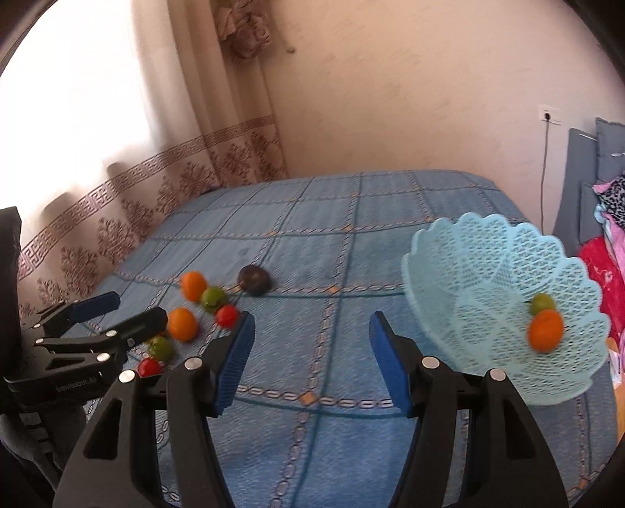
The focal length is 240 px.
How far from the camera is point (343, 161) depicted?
3.829 ft

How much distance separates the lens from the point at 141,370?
0.619 ft

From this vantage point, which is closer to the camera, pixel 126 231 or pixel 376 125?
pixel 126 231

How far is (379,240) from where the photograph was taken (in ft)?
1.052

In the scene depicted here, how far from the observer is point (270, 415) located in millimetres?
162

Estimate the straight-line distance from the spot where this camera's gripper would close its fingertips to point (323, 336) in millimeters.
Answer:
100

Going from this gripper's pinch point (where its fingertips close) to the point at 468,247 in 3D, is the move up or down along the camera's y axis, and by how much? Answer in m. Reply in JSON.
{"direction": "up", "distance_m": 0.047}

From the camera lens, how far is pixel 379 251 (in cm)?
30.3

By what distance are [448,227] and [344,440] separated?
8.67 inches

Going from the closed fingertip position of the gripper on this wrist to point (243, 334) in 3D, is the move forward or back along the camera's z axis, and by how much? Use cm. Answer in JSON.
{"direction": "back", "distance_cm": 2.9}

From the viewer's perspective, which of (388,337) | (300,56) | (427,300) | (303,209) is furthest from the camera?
(300,56)

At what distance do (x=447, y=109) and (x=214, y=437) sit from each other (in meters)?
1.321

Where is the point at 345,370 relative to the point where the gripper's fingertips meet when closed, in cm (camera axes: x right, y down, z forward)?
(3.0, 6.0, 5.7)

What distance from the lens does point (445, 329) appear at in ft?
0.572

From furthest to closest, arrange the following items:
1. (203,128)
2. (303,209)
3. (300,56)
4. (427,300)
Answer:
(300,56), (203,128), (303,209), (427,300)

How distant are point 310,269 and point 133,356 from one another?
0.263 meters

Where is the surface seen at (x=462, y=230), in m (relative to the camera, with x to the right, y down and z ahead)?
(0.166, -0.028, 0.222)

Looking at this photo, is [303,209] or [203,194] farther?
[203,194]

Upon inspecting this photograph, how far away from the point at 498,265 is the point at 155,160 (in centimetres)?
77.1

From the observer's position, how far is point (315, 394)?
0.566 ft

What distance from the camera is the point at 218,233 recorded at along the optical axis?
430mm

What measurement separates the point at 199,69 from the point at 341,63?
64.7cm

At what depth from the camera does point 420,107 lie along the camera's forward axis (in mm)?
885

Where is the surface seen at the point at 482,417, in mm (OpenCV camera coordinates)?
(55, 51, 48)

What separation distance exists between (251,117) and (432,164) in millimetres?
944

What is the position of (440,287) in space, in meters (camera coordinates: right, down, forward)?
(0.124, 0.029, 0.203)
